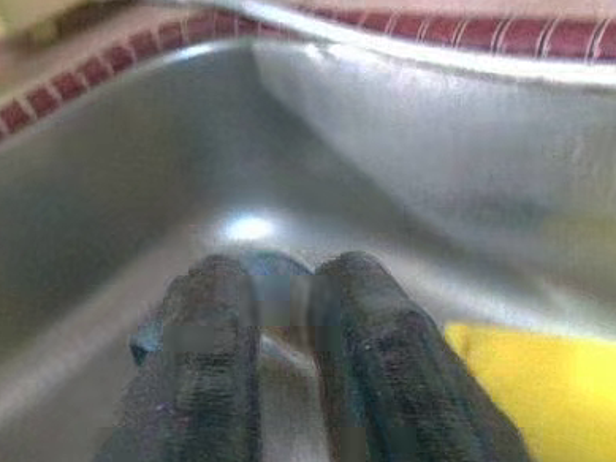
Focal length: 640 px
What's the distance from my viewpoint to the yellow sponge near (572, 401)? (Unit: centimetres) Leave out the unit. 27.5
What is the depth value of pixel (186, 310)? (Unit: centimetres) Leave out the unit. 7.8
What is the distance between pixel (103, 5) and the yellow sponge near (572, 401), measured point to point? (Unit: centimetres) Leave out the unit. 40.7
camera distance: pixel (231, 271) less than pixel (162, 111)? (yes/no) yes
Between pixel (103, 5) and pixel (73, 124), what's closest to the camera? pixel (73, 124)
Give me the depth of pixel (569, 348). (Unit: centimetres) Leave out the unit. 29.4
